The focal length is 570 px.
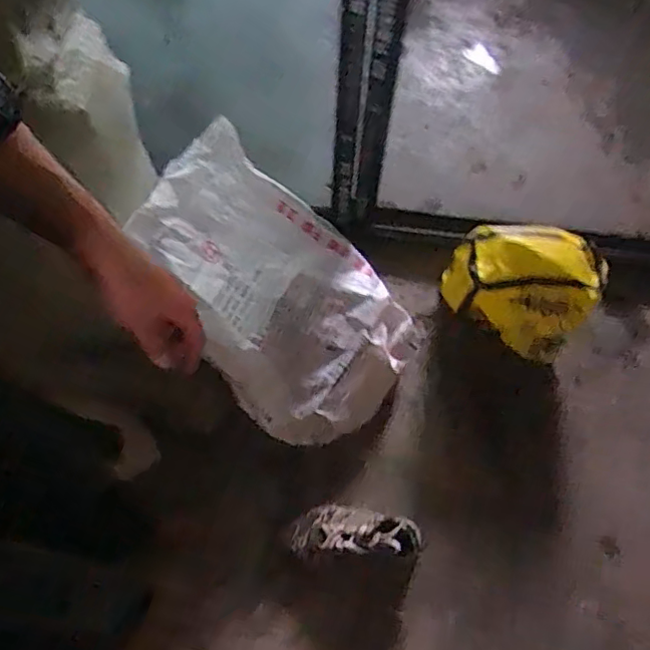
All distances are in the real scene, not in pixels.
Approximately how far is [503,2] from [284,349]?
120.5cm

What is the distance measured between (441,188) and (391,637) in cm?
105.7

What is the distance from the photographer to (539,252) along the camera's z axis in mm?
1112

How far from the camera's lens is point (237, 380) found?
39.49 inches

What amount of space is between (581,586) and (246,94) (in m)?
1.158

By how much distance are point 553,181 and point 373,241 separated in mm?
524

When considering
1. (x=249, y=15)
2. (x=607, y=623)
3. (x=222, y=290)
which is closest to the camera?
(x=249, y=15)

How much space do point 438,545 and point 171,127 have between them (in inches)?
40.41

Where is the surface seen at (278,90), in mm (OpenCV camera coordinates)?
(-83, -417, 1018)

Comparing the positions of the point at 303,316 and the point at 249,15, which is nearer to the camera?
the point at 249,15

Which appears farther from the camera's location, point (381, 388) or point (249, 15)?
point (381, 388)

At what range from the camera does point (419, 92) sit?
5.062ft

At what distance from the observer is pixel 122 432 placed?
1.098 m

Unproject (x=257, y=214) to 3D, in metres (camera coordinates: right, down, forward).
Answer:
(-0.129, -0.212, 1.092)

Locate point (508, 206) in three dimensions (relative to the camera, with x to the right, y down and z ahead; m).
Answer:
(0.477, -0.309, 1.490)

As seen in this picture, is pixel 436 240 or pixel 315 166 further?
pixel 436 240

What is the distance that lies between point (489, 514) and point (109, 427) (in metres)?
0.796

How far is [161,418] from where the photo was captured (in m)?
1.131

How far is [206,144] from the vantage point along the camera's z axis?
1019 millimetres

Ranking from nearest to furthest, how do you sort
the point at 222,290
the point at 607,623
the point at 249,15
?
1. the point at 249,15
2. the point at 222,290
3. the point at 607,623

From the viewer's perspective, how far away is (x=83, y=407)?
107.7cm

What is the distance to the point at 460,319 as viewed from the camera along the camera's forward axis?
1.251m

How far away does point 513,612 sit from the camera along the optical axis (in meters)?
1.149
